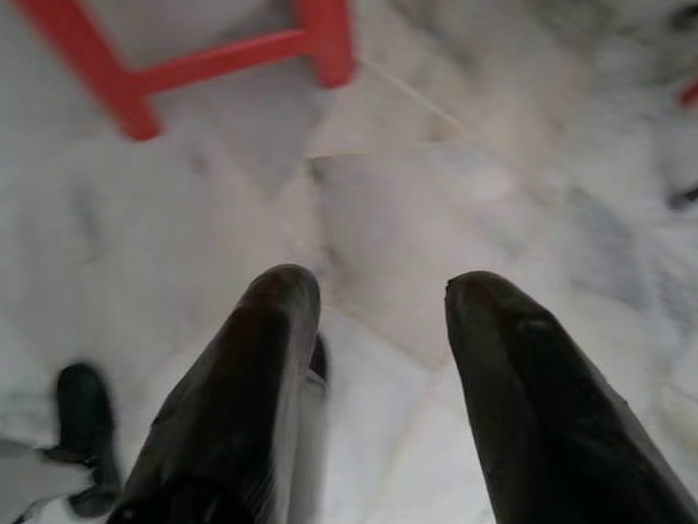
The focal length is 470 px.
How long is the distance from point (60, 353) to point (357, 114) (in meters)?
0.520

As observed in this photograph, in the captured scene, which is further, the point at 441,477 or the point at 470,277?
the point at 441,477

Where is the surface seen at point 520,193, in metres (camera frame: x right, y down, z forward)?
(0.249, -0.100, 0.676)

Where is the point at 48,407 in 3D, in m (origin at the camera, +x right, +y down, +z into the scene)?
(-0.399, 0.193, 0.618)

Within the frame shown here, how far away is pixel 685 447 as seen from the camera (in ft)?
2.163

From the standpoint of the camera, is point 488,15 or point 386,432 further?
point 488,15

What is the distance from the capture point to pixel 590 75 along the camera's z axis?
80.6 centimetres

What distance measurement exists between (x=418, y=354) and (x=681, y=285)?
0.400 meters

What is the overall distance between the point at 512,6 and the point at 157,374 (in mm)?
819

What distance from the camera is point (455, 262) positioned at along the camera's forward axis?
65.0cm

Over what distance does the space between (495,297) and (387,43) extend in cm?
68.8

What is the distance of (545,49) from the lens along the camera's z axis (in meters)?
0.796

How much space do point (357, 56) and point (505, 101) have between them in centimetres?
24.5

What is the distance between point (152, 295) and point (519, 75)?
26.07 inches

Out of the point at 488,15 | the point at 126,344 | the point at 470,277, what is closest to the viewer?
the point at 470,277

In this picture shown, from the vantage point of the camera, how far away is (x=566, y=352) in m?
0.066

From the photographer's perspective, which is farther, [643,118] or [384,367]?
[643,118]

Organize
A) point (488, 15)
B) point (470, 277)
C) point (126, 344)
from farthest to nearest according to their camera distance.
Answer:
point (488, 15), point (126, 344), point (470, 277)

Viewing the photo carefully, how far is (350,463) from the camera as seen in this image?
2.068ft

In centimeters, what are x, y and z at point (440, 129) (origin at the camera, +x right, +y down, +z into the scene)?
(13.1, -19.3, 67.5)

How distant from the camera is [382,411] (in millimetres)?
636

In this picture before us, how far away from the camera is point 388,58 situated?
0.681 meters

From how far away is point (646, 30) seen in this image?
846 mm
